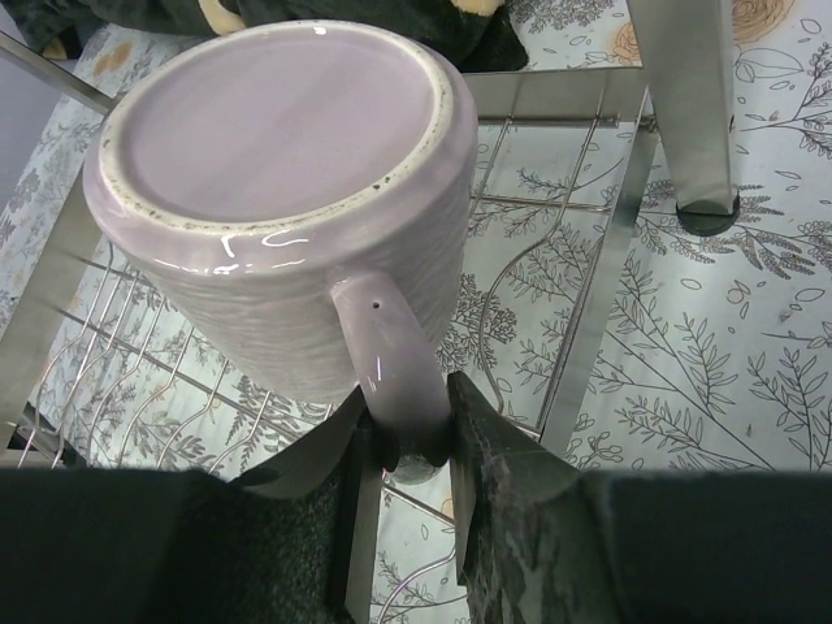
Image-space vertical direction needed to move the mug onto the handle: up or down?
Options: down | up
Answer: down
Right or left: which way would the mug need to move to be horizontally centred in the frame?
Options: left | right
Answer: right
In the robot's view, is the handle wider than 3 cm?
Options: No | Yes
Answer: No
